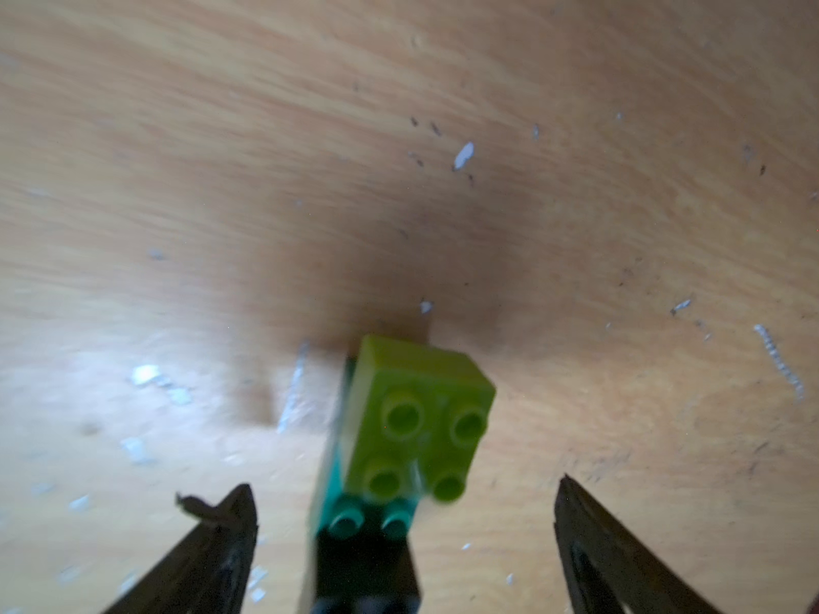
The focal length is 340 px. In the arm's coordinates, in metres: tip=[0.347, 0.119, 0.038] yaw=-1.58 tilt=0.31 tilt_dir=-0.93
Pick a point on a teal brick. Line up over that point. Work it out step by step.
Teal brick: at (346, 519)
Going straight down, the gripper lands at: (379, 433)
Offset right in the picture ≈ -0.014 m
Offset up in the picture ≈ -0.012 m
Picture right, in the arm's axes = (cos(yaw), sin(yaw)) = (cos(-1.58), sin(-1.58)) = (-0.009, -1.000)
Picture up, in the arm's axes = (-sin(yaw), cos(yaw)) = (1.000, -0.009)
Move = offset right × picture right + offset up × picture up = -0.014 × (-0.009, -1.000) + (-0.012) × (1.000, -0.009) = (-0.012, 0.014) m
Target = tip + move = (0.347, 0.119) + (-0.012, 0.014) = (0.335, 0.133) m
Length of the move = √((-0.012)² + 0.014²) = 0.018 m
Already lined up (within 0.02 m)? 0.018 < 0.02, so yes
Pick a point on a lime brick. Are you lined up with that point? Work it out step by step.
Lime brick: at (418, 420)
Going straight down, the gripper lands at: (379, 433)
Offset right in the picture ≈ 0.001 m
Offset up in the picture ≈ 0.032 m
Picture right, in the arm's axes = (cos(yaw), sin(yaw)) = (cos(-1.58), sin(-1.58)) = (-0.009, -1.000)
Picture up, in the arm's axes = (-sin(yaw), cos(yaw)) = (1.000, -0.009)
Move = offset right × picture right + offset up × picture up = 0.001 × (-0.009, -1.000) + 0.032 × (1.000, -0.009) = (0.032, -0.001) m
Target = tip + move = (0.347, 0.119) + (0.032, -0.001) = (0.379, 0.118) m
Length of the move = √(0.032² + (-0.001)²) = 0.032 m
Lined up (within 0.02 m)? 0.032 ≥ 0.02, so no
